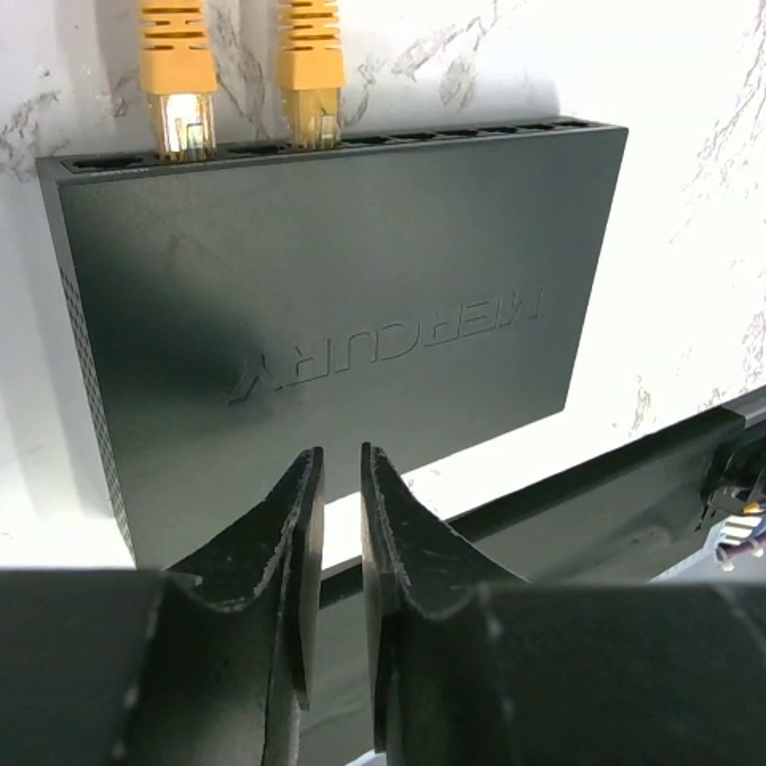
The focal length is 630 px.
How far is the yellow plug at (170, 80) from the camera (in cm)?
11.8
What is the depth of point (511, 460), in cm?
27.5
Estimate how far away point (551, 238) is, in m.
0.187
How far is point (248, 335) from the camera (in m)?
0.146
